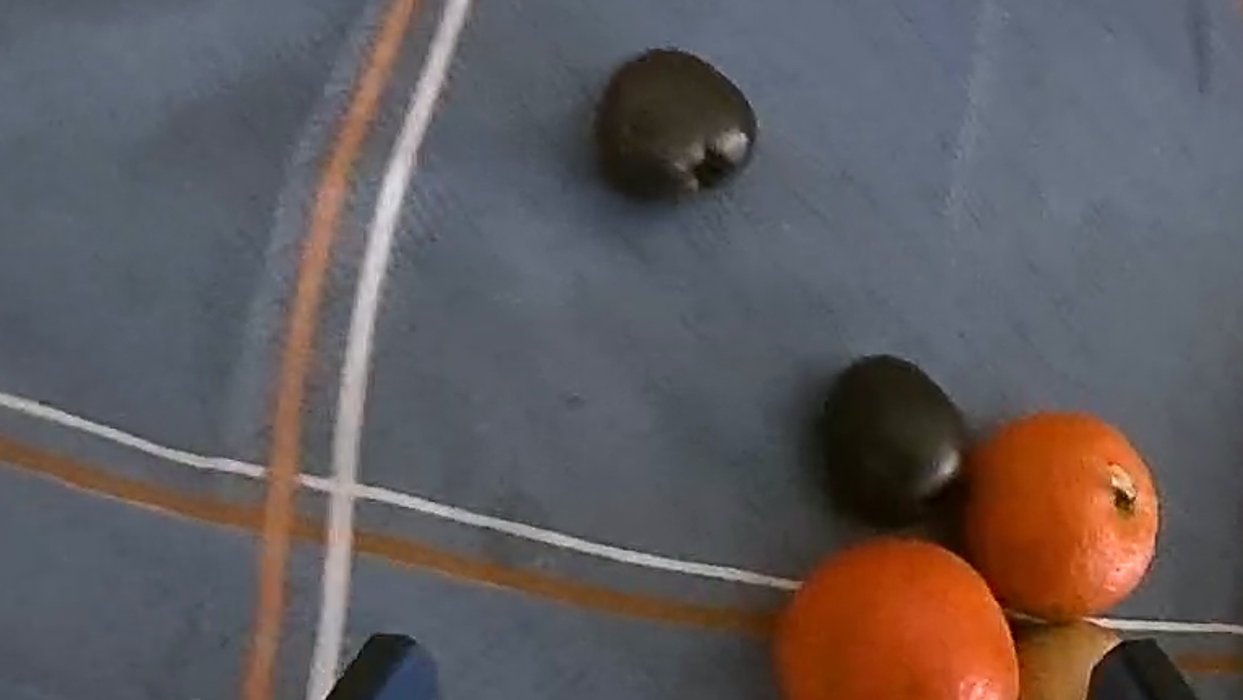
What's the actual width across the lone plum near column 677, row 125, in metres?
0.026 m
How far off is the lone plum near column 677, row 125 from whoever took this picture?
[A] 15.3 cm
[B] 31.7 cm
A
